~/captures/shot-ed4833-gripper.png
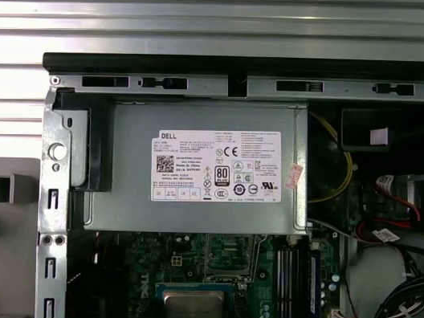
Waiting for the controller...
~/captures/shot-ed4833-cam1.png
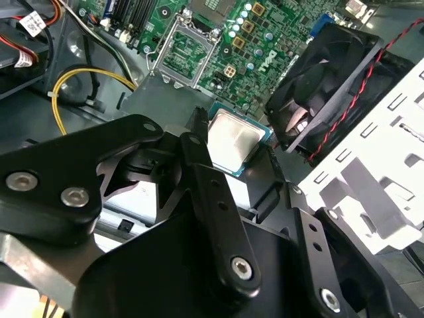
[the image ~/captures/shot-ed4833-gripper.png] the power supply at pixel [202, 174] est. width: 3 inches
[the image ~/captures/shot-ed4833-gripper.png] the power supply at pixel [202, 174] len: 5 inches
